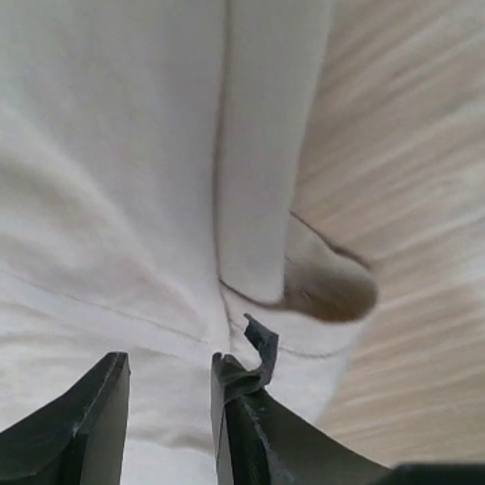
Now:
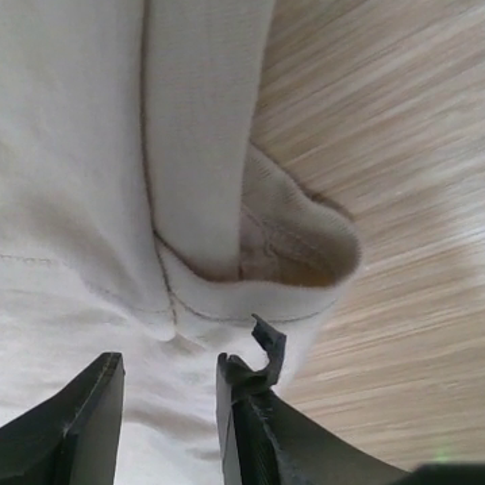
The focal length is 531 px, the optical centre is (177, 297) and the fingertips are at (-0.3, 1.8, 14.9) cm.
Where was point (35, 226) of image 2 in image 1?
[121, 279]
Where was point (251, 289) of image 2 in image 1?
[290, 323]
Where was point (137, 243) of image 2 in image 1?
[204, 291]
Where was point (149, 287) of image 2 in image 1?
[212, 323]
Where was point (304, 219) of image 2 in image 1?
[330, 267]
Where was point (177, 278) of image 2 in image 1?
[236, 316]
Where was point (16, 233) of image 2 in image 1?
[105, 284]
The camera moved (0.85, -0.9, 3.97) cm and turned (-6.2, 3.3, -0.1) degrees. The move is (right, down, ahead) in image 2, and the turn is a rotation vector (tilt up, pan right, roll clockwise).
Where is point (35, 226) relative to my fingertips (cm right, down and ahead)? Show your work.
In image 1: (121, 279)
Lens distortion: small
With the camera's turn undone = (121, 279) rotated by (6.2, -3.3, 0.1) degrees = (89, 221)
Shift in x = 89 - 35 = 54 px
Pixels from centre = 89 - 177 = -88 px
Depth = (focal length * move right - pixels from centre * move ahead) / shift = (531 * 0.85 - (-88) * 3.97) / 54 = (451.35 - (-349.36)) / 54 = 800.71 / 54 = 14.8 cm
Right of the camera = (x - centre x) * depth / focal length = (35 - 177) * 14.8 / 531 = -4.0 cm
Down from the camera = (y - centre y) * depth / focal length = (226 - 297) * 14.8 / 531 = -2.0 cm
Offset = (right, down, depth) - fingertips = (-4.0, -2.0, 14.8) - (-0.3, 1.8, 14.9) = (-3.7, -3.8, -0.1) cm
Between the fingers? no
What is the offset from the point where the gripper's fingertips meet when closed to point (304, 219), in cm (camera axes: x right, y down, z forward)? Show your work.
In image 1: (330, 267)
Lens distortion: small
With the camera's turn undone = (330, 267) rotated by (6.2, -3.3, 0.1) degrees = (299, 210)
Shift in y = 210 - 219 = -9 px, too small to triangulate
Depth ~ 13.2 cm
Right of the camera = (x - centre x) * depth / focal length = (304 - 177) * 13.2 / 531 = 3.2 cm
Down from the camera = (y - centre y) * depth / focal length = (219 - 297) * 13.2 / 531 = -1.9 cm
Offset = (right, down, depth) - fingertips = (3.2, -1.9, 13.2) - (-0.3, 1.8, 14.9) = (3.5, -3.7, -1.7) cm
Between the fingers? no
